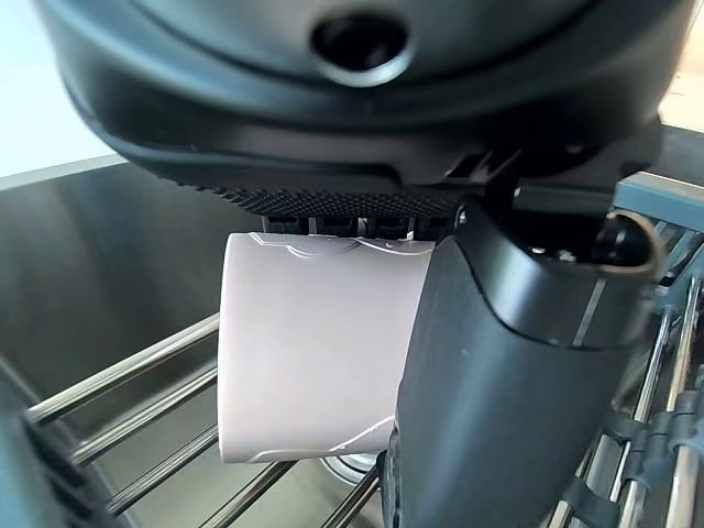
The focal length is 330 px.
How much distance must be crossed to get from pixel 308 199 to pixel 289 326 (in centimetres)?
3.4

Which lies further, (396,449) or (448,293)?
(396,449)

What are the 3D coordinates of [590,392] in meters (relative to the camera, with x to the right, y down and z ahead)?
(0.039, 0.020, 0.059)

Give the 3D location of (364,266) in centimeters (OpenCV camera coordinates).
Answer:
(-0.1, -0.3, 9.4)

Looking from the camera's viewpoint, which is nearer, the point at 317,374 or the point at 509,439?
the point at 509,439

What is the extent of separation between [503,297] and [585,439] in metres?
0.035

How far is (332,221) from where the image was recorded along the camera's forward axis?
0.106 metres

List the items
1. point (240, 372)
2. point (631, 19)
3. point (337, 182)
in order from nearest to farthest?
1. point (631, 19)
2. point (337, 182)
3. point (240, 372)

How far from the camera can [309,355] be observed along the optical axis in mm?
89

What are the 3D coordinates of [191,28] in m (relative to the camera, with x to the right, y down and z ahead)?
(-0.020, -0.029, 0.039)

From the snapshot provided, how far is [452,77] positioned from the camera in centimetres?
4.4

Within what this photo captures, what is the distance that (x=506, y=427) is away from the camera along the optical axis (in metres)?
0.063

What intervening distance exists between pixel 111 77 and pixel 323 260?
0.059 metres

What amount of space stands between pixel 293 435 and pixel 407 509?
0.114ft

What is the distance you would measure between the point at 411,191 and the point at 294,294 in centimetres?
4.2

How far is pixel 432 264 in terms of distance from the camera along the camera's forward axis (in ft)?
0.243

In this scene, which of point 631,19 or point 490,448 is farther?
point 490,448

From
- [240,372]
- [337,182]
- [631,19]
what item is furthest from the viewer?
[240,372]

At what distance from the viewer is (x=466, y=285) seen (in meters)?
0.062

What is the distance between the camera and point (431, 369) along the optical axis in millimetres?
72

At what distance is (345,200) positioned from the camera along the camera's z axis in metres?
0.085

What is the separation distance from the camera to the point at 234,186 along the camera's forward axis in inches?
2.48

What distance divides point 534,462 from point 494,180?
55 mm
